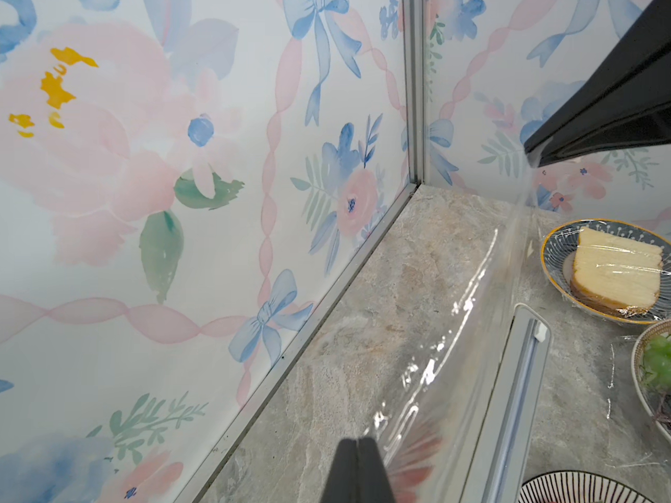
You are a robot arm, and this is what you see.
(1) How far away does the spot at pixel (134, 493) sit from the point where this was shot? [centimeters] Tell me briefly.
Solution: The spot at pixel (134, 493) sits 40.4 cm from the camera.
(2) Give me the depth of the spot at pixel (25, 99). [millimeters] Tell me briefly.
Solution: The camera is separated from the spot at pixel (25, 99) by 261 mm.
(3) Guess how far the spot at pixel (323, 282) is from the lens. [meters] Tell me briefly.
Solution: From where the picture was taken, the spot at pixel (323, 282) is about 0.637 m away.
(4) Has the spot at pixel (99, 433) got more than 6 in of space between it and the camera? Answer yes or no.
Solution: yes
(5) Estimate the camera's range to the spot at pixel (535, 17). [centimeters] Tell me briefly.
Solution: The z-distance from the camera to the spot at pixel (535, 17) is 55.6 cm.
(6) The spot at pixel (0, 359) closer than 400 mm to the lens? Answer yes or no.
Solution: yes
